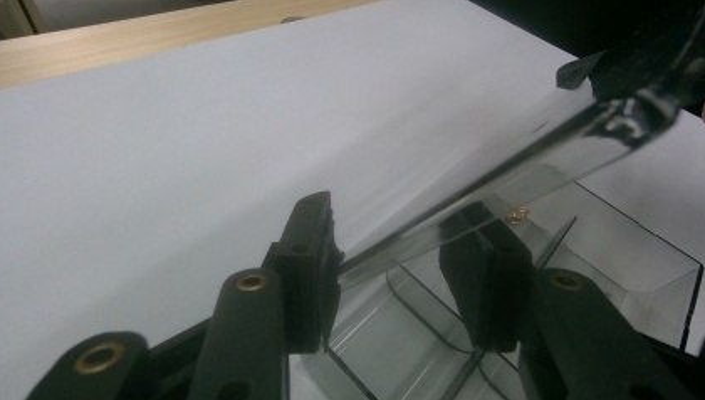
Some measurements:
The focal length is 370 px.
The camera sees pixel [207, 34] at a depth of 0.37 metres.
The camera sees pixel [200, 178] at a depth of 0.23 metres.
The camera sees pixel [264, 100] at a depth of 0.29 metres.
